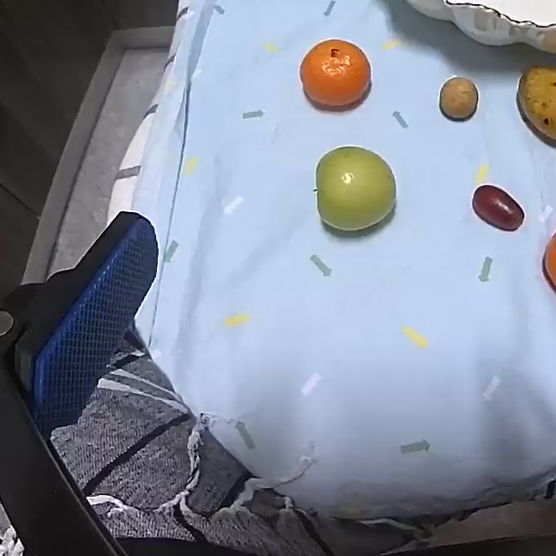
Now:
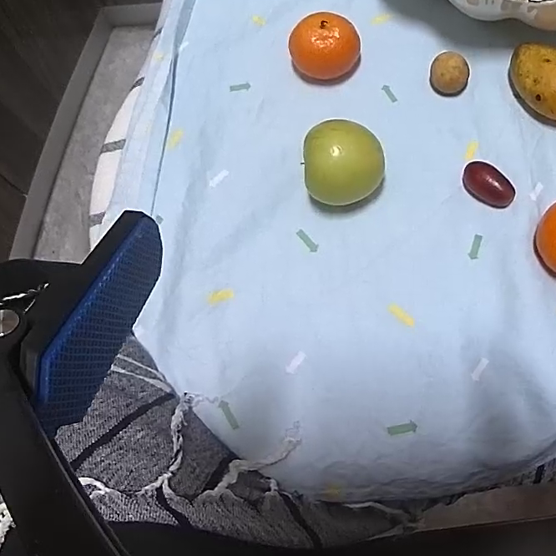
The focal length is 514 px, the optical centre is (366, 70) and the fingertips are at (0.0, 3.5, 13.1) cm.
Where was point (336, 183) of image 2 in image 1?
[348, 209]
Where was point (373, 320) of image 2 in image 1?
[387, 342]
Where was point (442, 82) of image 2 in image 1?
[451, 107]
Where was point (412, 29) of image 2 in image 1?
[422, 55]
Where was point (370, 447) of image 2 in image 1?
[384, 465]
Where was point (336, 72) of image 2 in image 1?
[348, 99]
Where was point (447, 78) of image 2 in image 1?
[457, 103]
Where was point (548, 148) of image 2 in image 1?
out of view
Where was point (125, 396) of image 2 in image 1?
[143, 417]
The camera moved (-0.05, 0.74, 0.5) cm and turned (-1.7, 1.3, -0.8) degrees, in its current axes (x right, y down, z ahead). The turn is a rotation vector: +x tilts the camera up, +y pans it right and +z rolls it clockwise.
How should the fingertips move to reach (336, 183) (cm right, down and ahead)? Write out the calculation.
In image 1: (348, 209)
Lens distortion: too large to triangulate
Depth by eye ~ 26.5 cm
Right of the camera = (x - centre x) * depth / focal length = (336 - 366) * 26.5 / 514 = -1.5 cm
Down from the camera = (y - centre y) * depth / focal length = (183 - 70) * 26.5 / 514 = 5.8 cm
Offset = (right, down, depth) - fingertips = (-1.5, 5.8, 26.5) - (0.0, 3.5, 13.1) = (-1.5, 2.3, 13.4) cm
Would the fingertips close on that exact spot? no
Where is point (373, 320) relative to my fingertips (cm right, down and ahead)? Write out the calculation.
In image 1: (387, 342)
Lens distortion: too large to triangulate
Depth by eye ~ 24.7 cm
Right of the camera ~ 0.4 cm
Down from the camera ~ 13.1 cm
Offset = (right, down, depth) - fingertips = (0.4, 13.1, 24.7) - (0.0, 3.5, 13.1) = (0.4, 9.6, 11.6) cm
Would the fingertips close on that exact spot? no
